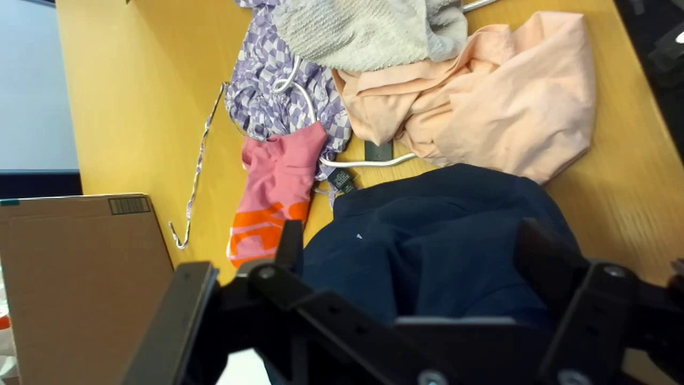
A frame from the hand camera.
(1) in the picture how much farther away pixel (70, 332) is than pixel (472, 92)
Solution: 27 cm
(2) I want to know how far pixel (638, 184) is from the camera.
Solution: 30 cm
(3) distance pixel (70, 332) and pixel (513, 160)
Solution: 68 cm
